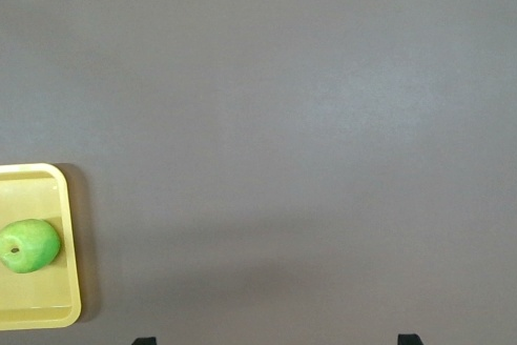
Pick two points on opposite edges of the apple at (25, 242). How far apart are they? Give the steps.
Real size ≈ 7.8 cm
Opposite edges: (16, 222), (39, 269)
Apparent size = √((39 - 16)² + (269 - 222)²) = 52 px
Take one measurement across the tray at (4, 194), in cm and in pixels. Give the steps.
Real size ≈ 26.1 cm
Opposite edges: (15, 165), (24, 328)
Apparent size = √((24 - 15)² + (328 - 165)²) = 163 px
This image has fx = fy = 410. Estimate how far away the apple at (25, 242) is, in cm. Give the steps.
Depth = focal length · real size / apparent size = 410 · 7.8 / 52 = 61.5 cm
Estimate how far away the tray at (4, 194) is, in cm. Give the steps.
Depth = focal length · real size / apparent size = 410 · 26.1 / 163 = 65.7 cm
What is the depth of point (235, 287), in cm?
66.2
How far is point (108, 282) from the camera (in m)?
0.668
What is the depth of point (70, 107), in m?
0.640
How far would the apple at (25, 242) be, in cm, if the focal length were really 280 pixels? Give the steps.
Depth = focal length · real size / apparent size = 280 · 7.8 / 52 = 42.0 cm
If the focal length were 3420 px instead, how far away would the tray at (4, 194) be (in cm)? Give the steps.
Depth = focal length · real size / apparent size = 3420 · 26.1 / 163 = 547.6 cm
